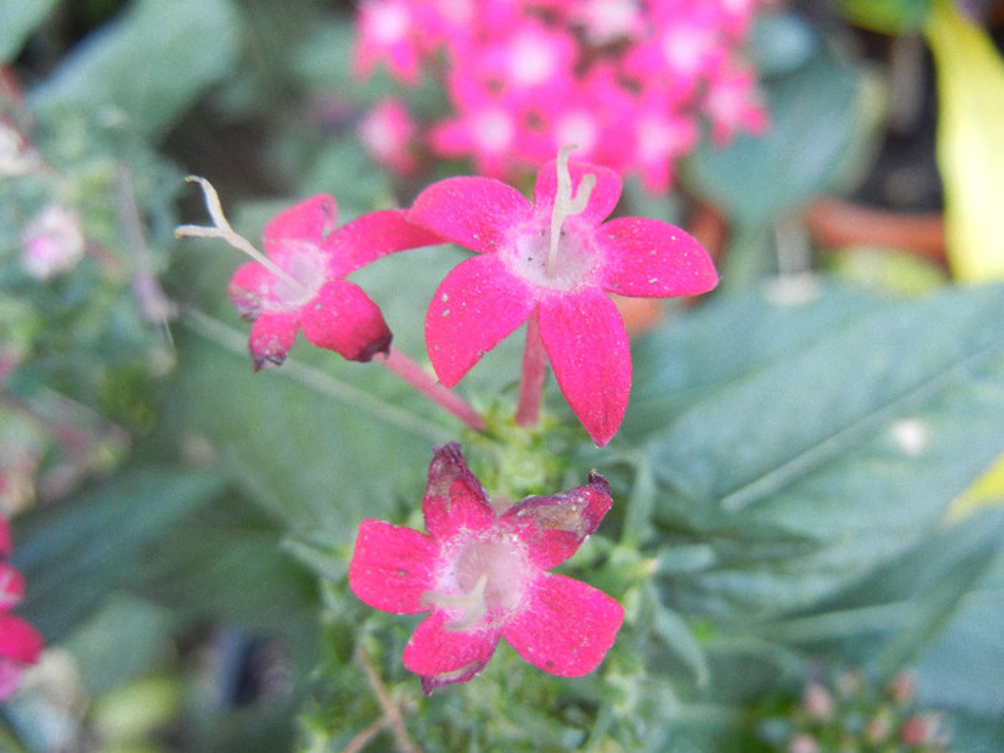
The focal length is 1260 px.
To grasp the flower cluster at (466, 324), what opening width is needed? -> 0.9 inches.
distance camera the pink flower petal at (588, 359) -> 2.4 inches.
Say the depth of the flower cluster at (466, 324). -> 2.4 inches.
